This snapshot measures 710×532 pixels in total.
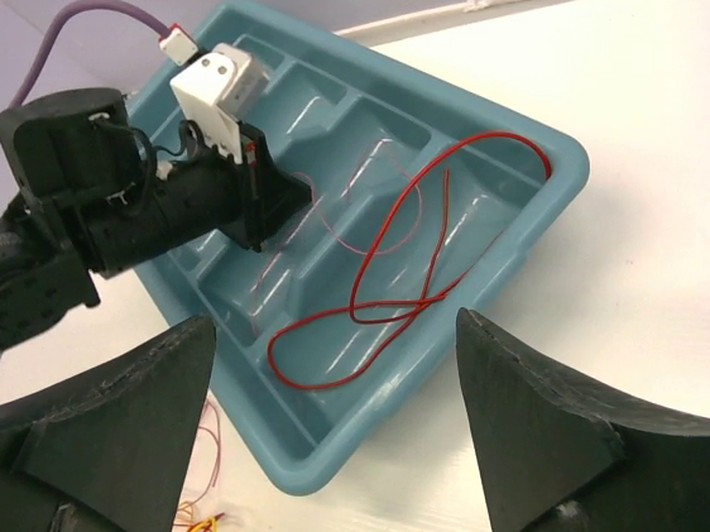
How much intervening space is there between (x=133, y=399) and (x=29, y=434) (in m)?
0.028

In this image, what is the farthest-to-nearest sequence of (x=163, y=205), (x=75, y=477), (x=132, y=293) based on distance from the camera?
(x=132, y=293) > (x=163, y=205) > (x=75, y=477)

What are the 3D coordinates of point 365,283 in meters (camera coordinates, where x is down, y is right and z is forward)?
(0.015, 0.009, 0.429)

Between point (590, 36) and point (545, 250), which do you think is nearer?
point (545, 250)

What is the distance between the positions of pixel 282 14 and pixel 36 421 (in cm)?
54.8

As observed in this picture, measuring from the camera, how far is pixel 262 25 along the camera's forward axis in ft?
1.815

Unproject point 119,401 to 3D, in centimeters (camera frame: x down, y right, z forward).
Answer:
(2.4, -4.2, 8.8)

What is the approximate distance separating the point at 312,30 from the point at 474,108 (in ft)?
0.720

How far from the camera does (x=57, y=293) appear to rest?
0.296 metres

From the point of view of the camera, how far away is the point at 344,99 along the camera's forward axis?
1.602 ft

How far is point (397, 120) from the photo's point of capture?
0.464 meters

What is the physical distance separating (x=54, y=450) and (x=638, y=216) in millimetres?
401

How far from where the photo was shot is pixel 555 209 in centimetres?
30.8

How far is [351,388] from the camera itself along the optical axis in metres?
0.409

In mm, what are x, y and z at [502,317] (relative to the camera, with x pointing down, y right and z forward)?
(40, 114, 388)

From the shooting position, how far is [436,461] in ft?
1.203

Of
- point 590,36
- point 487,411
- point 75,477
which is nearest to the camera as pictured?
point 75,477

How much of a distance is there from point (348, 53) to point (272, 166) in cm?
14.5

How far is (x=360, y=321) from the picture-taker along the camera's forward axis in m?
0.421

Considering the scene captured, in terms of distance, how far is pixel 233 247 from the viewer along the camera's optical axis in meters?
0.481

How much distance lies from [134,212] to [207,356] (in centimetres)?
22.0

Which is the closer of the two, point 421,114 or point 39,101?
point 39,101

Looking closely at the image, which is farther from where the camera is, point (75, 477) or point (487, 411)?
point (487, 411)
